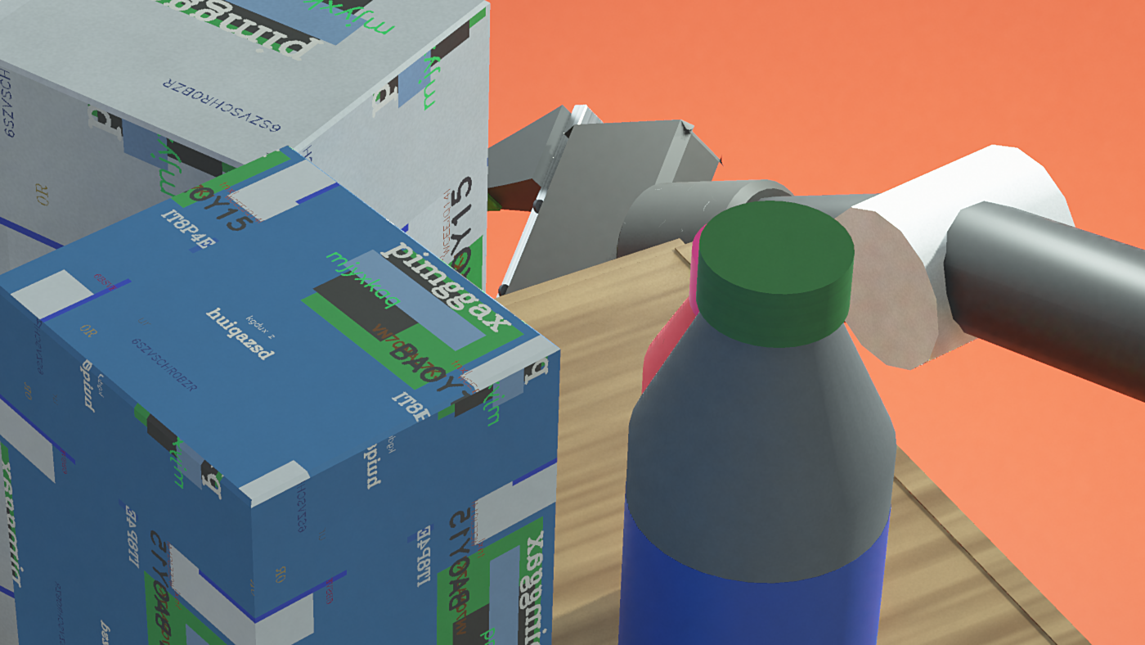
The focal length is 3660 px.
How far would I have to move to get from the spot at [92, 259] to the bottle at [760, 451] in a straight line?
The spot at [92, 259] and the bottle at [760, 451] sit about 14.9 centimeters from each other.
Where along the depth axis is the bottle at [760, 451], counting from the camera?
Seen from the camera, the bottle at [760, 451] lies at a depth of 70.9 centimeters.
Need to know the nearer one: the spot at [570, 396] or the spot at [334, 427].
The spot at [570, 396] and the spot at [334, 427] differ in depth, and the closer of them is the spot at [334, 427].
Quick one: depth of the spot at [1019, 227]?
From where the picture was taken, the spot at [1019, 227] is about 108.2 centimeters away.
Which would the camera see as farther away: the spot at [382, 318] or the spot at [1060, 97]?
Of the two, the spot at [382, 318] and the spot at [1060, 97], the farther is the spot at [1060, 97].
